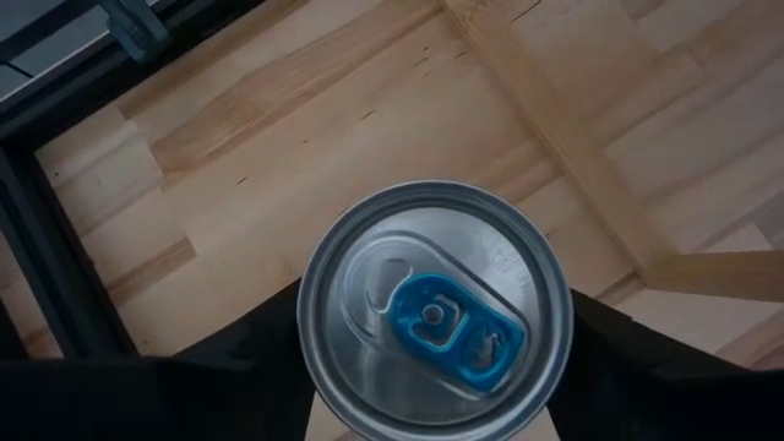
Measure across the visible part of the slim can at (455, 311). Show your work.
Physical size ≈ 5.3 cm
Opposite edges: (298, 311), (572, 311)
Size in pixels = 572 − 298 = 274 px
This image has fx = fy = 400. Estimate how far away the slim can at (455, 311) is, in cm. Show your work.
Depth = focal length × physical size / size in pixels = 400 × 5.3 / 274 = 7.7 cm
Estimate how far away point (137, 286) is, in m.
0.216
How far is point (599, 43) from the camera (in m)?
0.212
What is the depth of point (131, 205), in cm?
22.1
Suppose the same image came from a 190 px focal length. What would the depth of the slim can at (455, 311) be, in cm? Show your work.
Depth = focal length × physical size / size in pixels = 190 × 5.3 / 274 = 3.7 cm
